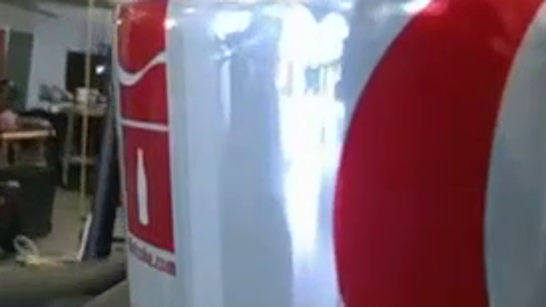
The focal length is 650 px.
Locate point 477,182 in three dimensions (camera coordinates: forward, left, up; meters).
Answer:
(0.057, -0.019, -0.003)

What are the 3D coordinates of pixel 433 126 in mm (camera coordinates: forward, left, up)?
(57, -14, 2)

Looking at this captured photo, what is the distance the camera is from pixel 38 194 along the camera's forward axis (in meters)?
5.06

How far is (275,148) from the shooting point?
0.06m

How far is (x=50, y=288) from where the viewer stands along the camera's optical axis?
0.506ft

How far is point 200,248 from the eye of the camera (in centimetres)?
6.5

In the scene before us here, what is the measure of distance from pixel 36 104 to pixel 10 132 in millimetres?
298

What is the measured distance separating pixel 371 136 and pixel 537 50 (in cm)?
1.7

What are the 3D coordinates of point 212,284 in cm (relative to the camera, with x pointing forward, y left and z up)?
(6.4, 0.6, -1.3)

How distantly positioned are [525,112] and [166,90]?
3.5 cm

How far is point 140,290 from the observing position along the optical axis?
0.07 meters

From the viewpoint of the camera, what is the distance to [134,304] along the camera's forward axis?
75mm

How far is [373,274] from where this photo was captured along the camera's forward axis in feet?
0.19

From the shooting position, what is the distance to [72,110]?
5425 millimetres

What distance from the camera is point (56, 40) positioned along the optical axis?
5.32 metres

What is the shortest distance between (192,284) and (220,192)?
0.40 inches
